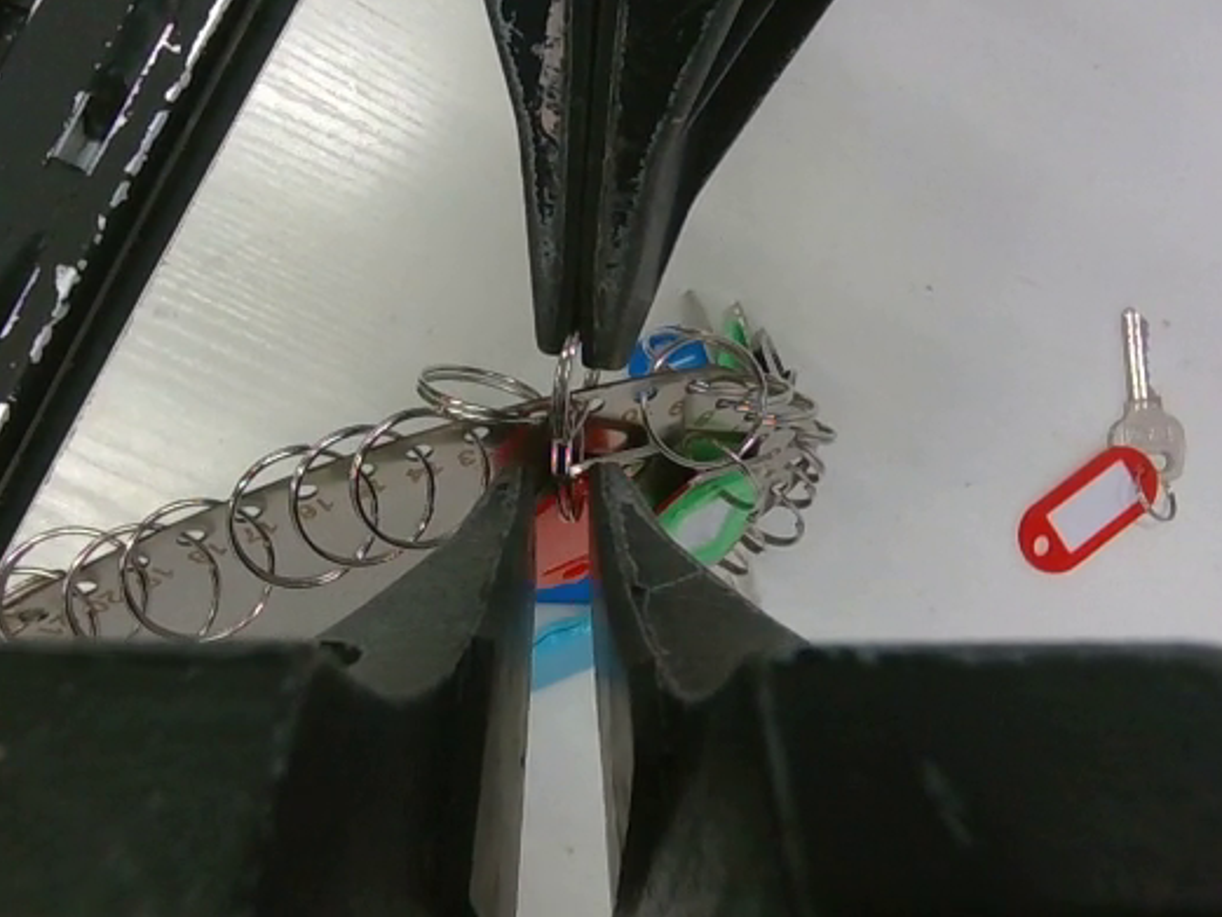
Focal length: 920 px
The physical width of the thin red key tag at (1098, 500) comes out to 2.3 cm.
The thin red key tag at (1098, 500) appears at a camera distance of 27.0 cm.
